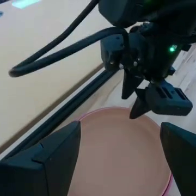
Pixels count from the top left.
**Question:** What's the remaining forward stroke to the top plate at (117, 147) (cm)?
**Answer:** Looks like 20.4 cm.

